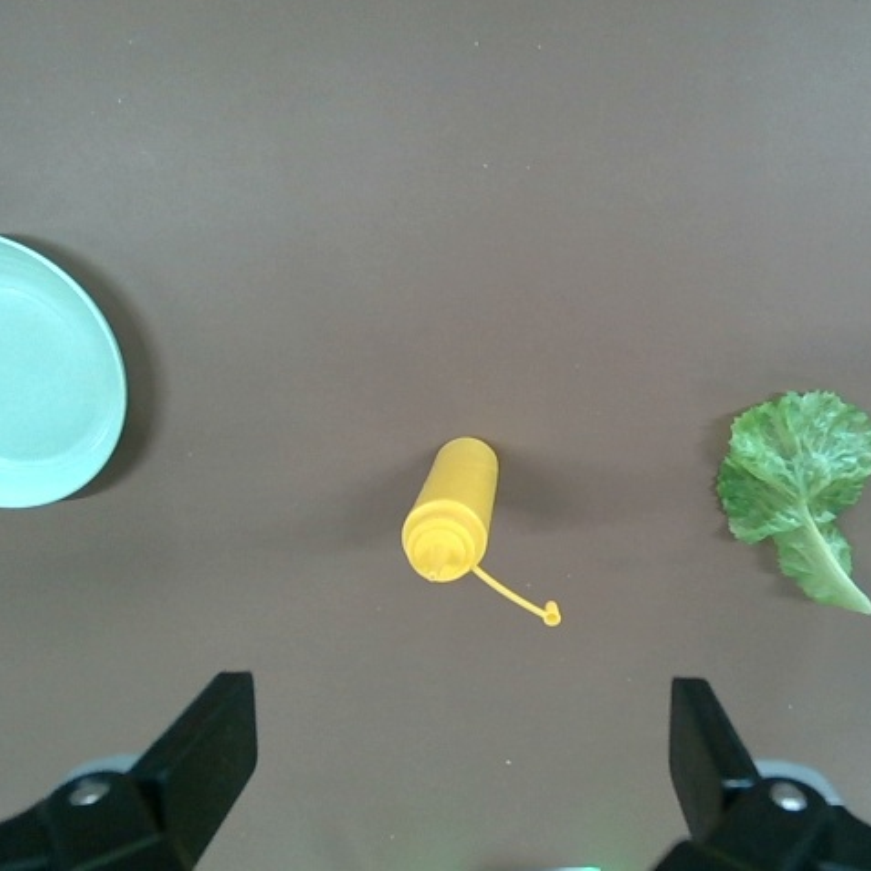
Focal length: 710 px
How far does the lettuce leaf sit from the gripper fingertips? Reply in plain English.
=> Estimated at 0.403 m.
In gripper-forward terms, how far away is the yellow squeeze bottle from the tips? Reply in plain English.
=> Approx. 0.220 m.
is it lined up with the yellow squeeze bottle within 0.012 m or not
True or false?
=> False
